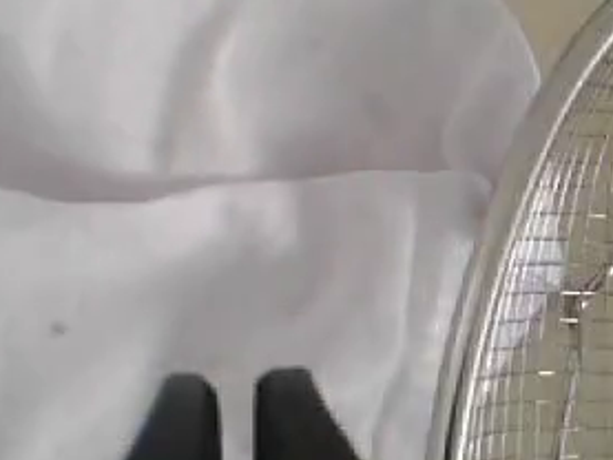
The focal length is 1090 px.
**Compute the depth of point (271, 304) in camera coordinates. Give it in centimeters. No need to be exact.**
Approx. 27 cm.

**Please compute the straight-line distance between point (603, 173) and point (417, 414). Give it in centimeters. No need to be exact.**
Approx. 8 cm.

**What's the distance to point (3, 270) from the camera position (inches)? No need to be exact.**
Approx. 10 in.

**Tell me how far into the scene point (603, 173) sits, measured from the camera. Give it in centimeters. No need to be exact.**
Approx. 28 cm.

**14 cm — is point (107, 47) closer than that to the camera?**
No.

